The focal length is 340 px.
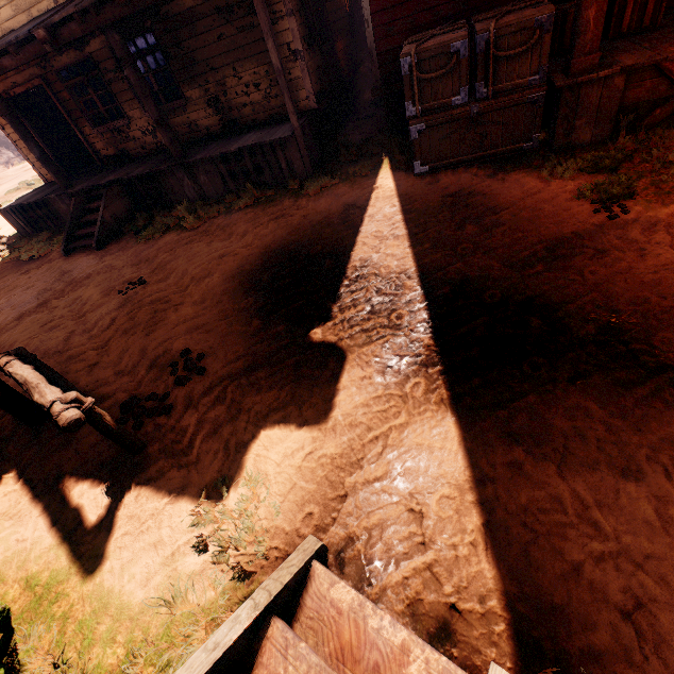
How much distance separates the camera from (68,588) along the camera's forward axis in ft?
8.48

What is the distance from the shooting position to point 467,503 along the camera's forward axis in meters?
2.28

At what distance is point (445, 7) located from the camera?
6608 mm

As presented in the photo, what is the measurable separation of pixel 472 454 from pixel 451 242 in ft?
9.65

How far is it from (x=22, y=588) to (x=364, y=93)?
618 inches

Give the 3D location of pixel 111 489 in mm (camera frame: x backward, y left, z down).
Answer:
(-3105, 2064, 1396)

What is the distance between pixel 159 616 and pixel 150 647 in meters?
0.16

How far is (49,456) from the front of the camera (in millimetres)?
3673

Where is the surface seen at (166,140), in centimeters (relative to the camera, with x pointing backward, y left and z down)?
(-773, 387, -444)

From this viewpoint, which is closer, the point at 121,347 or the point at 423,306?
the point at 423,306

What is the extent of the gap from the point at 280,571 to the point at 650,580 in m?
2.00

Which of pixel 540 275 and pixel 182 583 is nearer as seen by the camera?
pixel 182 583

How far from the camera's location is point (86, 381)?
445cm

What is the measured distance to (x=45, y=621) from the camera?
2.46 meters

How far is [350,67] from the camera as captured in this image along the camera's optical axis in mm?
10961

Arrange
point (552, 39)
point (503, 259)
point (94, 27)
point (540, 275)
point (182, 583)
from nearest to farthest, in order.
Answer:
point (182, 583) < point (540, 275) < point (503, 259) < point (552, 39) < point (94, 27)

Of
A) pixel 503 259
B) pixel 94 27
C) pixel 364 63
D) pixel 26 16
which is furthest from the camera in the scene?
pixel 364 63

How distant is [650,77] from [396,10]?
4.74 metres

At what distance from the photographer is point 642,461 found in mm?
2182

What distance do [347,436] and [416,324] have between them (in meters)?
1.42

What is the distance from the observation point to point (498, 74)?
5194 millimetres

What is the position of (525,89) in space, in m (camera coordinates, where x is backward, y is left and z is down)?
(-5.22, -2.89, -3.78)

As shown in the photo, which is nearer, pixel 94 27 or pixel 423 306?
pixel 423 306
